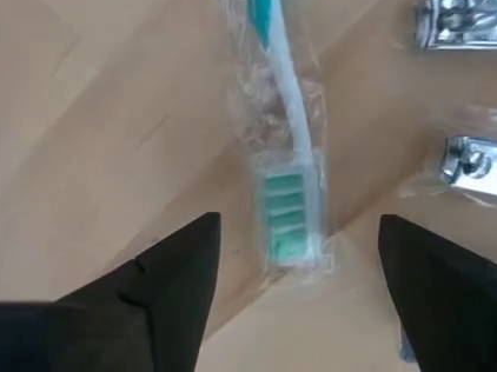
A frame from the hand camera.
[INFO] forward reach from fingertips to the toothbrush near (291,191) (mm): 6
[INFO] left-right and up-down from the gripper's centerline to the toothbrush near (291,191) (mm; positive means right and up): [-5, 8]
